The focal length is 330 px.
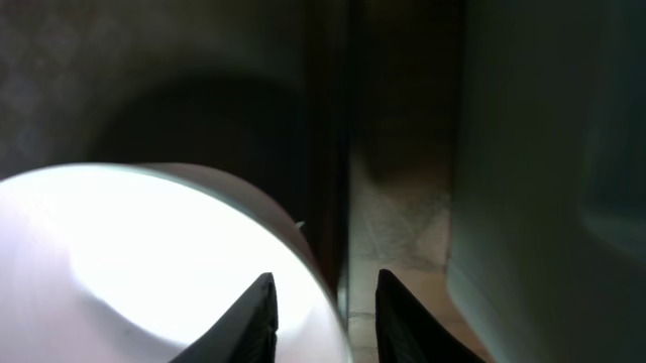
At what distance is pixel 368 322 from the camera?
139mm

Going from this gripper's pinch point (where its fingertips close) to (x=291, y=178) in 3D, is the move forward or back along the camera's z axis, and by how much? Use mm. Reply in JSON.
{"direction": "forward", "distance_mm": 27}

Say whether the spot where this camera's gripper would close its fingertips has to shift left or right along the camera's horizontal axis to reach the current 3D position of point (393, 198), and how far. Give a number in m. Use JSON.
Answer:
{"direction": "right", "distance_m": 0.028}

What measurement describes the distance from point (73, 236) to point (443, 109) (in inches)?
5.58

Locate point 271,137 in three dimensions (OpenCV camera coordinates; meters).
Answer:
(-0.018, -0.015, 0.118)

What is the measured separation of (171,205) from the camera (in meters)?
0.118

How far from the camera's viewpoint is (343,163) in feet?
0.396

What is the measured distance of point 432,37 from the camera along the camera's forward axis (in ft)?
0.358

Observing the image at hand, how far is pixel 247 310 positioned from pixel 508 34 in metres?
0.115

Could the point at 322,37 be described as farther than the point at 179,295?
No

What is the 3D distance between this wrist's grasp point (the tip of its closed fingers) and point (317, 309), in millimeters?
35

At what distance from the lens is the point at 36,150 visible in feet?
0.393

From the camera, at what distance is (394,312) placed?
0.230 feet

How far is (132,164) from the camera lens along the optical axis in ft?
0.379

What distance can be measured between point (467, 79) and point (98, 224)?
0.142 meters

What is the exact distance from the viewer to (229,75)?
0.112 metres

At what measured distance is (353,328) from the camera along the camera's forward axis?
0.141 metres

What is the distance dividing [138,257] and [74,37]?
3.17 inches

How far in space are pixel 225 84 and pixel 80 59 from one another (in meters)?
0.050

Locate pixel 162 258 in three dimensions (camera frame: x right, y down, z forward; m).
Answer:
(-0.061, 0.031, 0.126)

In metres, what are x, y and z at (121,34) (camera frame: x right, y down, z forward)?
(-0.066, -0.048, 0.108)

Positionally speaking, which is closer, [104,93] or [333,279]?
[104,93]

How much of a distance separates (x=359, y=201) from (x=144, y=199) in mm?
78

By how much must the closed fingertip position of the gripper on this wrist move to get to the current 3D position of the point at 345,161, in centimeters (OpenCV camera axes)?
(1.0, -4.1, 2.6)
